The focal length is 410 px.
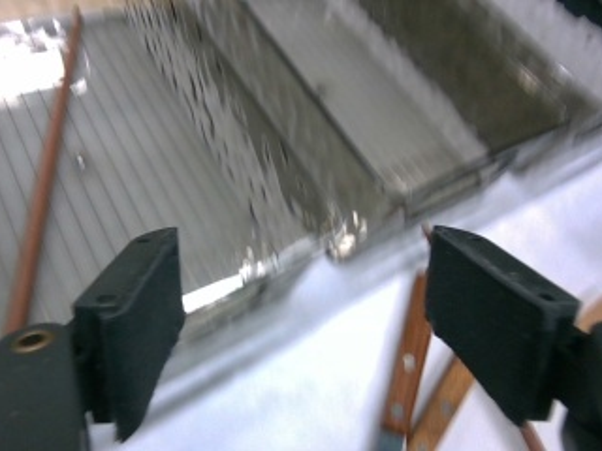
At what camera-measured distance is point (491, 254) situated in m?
0.086

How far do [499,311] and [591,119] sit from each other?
277mm

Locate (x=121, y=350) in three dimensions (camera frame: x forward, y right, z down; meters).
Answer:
(0.064, -0.029, 0.020)

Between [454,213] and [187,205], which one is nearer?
[187,205]

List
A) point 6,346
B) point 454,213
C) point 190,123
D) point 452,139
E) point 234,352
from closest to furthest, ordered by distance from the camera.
1. point 6,346
2. point 234,352
3. point 190,123
4. point 454,213
5. point 452,139

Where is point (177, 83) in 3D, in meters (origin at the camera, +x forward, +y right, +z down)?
(0.270, -0.083, -0.096)

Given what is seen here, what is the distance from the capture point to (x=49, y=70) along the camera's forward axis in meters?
0.261

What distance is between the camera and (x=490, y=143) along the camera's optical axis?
0.303 metres

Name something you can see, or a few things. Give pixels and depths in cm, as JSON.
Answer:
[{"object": "chopstick", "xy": [42, 192], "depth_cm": 21.3}]

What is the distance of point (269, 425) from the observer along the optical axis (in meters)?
0.198

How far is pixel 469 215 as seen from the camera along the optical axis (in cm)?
30.3

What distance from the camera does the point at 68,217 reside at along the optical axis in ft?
0.707

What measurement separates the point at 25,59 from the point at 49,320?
184 millimetres

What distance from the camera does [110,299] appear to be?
0.217 ft

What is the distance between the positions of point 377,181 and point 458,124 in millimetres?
163

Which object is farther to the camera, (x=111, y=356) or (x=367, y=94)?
(x=367, y=94)

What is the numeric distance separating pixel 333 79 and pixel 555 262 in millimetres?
215

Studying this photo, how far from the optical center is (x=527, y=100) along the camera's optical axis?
27.0 centimetres
